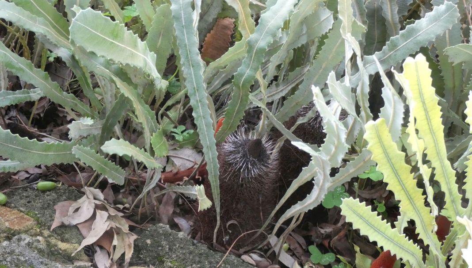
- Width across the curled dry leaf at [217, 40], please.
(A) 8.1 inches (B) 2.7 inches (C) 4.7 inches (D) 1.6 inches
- D
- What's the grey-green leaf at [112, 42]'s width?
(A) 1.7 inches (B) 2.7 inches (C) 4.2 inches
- A
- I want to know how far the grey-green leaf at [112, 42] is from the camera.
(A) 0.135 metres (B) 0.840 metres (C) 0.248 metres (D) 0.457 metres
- B
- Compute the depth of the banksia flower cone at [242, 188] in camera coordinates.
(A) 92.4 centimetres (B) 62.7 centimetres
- A
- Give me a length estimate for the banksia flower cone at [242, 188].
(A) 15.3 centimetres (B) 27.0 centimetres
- A
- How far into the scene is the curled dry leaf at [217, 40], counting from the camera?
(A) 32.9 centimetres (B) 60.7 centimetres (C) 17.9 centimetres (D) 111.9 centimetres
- D
